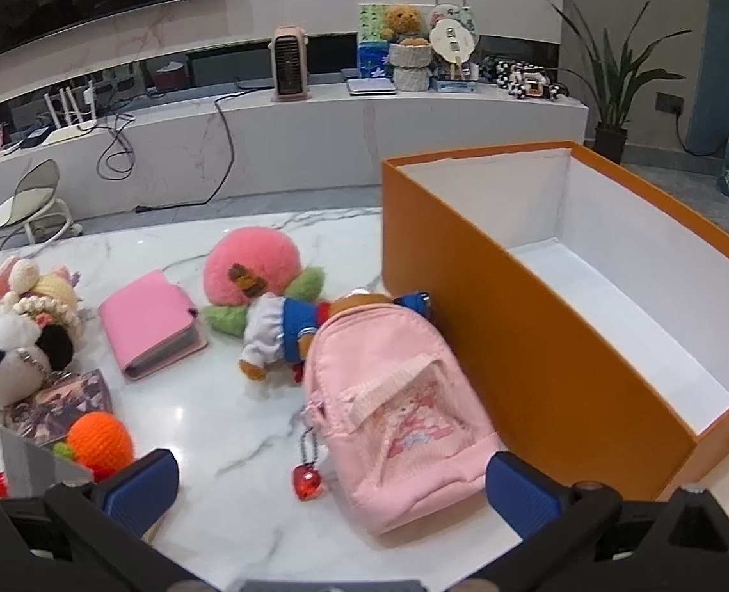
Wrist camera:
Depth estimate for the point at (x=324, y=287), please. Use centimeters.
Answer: 43.0 centimeters
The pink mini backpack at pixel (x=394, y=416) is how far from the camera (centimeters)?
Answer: 24.6 centimeters
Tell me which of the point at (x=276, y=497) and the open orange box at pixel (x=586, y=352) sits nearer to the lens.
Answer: the open orange box at pixel (x=586, y=352)
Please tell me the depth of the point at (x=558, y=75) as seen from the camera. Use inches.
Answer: 64.6 inches
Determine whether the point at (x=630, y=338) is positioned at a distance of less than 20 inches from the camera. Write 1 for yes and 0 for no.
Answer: 1
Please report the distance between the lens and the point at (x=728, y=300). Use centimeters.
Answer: 30.2 centimeters
